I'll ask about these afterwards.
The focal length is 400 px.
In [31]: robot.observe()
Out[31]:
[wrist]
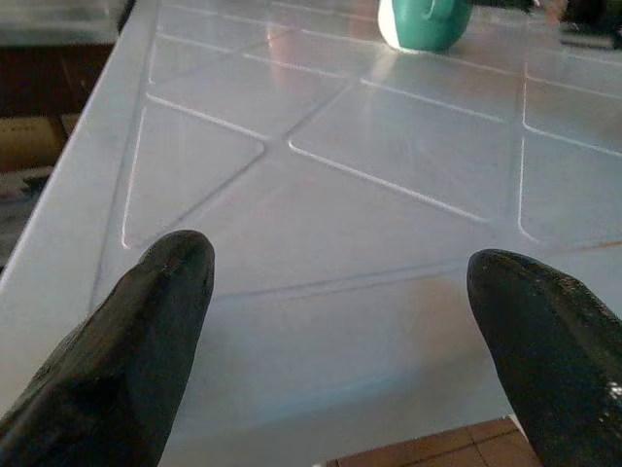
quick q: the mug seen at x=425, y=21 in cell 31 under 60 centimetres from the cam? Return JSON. {"value": true}
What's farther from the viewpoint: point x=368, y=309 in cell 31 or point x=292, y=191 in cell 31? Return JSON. {"value": "point x=292, y=191 in cell 31"}
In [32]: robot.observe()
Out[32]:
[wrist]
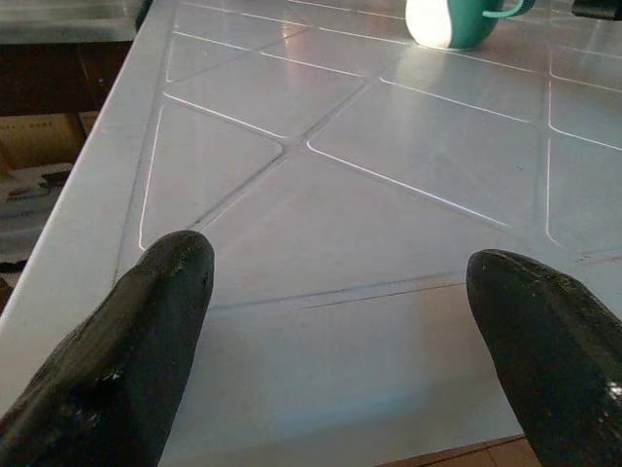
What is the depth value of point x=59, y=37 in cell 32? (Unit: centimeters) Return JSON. {"value_cm": 37.8}
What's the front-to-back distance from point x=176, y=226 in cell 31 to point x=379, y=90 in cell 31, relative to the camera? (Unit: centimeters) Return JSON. {"value_cm": 12.0}
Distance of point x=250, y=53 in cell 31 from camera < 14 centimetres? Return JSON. {"value": false}
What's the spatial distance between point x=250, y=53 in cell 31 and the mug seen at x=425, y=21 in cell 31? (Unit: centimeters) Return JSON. {"value_cm": 14.1}
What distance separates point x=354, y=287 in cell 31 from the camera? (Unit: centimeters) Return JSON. {"value_cm": 11.9}
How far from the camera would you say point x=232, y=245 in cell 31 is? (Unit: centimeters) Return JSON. {"value_cm": 13.0}
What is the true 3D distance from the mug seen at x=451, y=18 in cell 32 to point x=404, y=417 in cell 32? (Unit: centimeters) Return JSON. {"value_cm": 30.9}
